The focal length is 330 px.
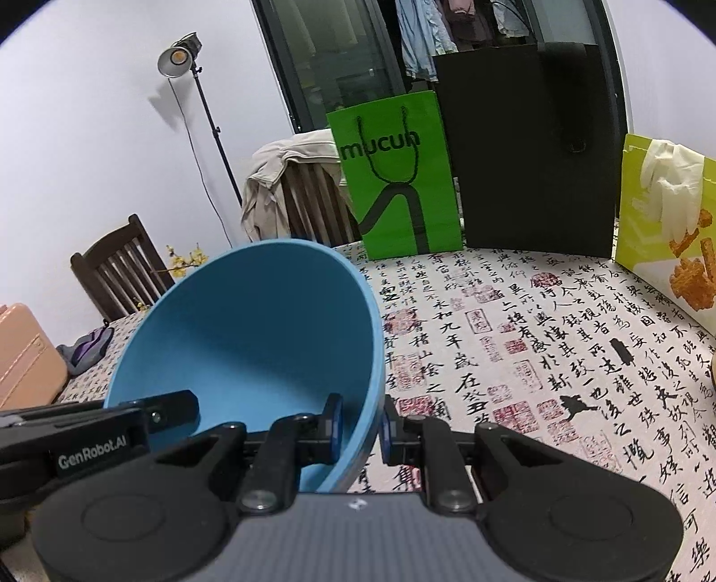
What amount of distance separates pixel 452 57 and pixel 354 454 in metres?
0.518

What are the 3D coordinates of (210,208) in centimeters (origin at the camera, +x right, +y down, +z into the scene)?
(-88.9, -69.1, 177.3)

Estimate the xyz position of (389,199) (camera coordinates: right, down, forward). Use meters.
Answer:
(0.051, -0.204, 0.522)

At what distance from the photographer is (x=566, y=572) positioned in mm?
32

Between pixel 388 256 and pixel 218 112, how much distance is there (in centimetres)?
152.4

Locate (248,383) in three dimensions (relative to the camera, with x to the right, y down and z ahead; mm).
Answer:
(-63, 34, 182)

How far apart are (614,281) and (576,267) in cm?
6.7

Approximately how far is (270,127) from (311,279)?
1858 mm

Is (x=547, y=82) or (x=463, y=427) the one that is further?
(x=547, y=82)

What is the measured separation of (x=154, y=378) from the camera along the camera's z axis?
15.5 centimetres

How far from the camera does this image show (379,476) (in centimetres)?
25.9

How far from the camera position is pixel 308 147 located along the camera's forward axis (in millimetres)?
1102

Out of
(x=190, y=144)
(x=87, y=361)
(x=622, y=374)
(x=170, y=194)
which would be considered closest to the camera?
(x=622, y=374)

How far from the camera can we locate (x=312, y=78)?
1558mm

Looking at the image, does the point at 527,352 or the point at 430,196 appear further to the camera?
the point at 430,196

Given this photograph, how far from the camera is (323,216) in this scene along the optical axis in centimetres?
126.9

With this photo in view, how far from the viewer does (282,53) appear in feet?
4.657

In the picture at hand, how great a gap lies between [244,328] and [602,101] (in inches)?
19.54

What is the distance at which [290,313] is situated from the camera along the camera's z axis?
0.170 metres

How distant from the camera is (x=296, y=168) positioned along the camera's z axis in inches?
46.01

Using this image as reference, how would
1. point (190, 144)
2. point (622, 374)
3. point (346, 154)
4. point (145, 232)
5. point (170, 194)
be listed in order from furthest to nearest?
point (190, 144) > point (170, 194) > point (145, 232) > point (346, 154) > point (622, 374)

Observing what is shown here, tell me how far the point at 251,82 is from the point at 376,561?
2032 millimetres

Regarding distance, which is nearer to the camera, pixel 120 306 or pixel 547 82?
pixel 547 82
